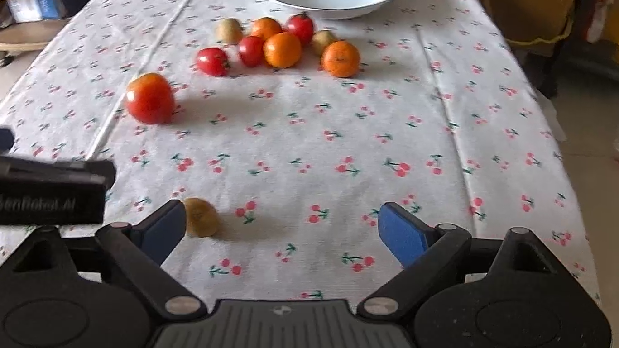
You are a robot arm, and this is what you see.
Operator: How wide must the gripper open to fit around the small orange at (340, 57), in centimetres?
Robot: about 3.2 cm
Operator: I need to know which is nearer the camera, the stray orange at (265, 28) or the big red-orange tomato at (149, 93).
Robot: the big red-orange tomato
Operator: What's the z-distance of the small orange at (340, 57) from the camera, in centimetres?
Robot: about 27.9 cm
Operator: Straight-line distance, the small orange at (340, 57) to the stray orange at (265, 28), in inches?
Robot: about 3.2 in
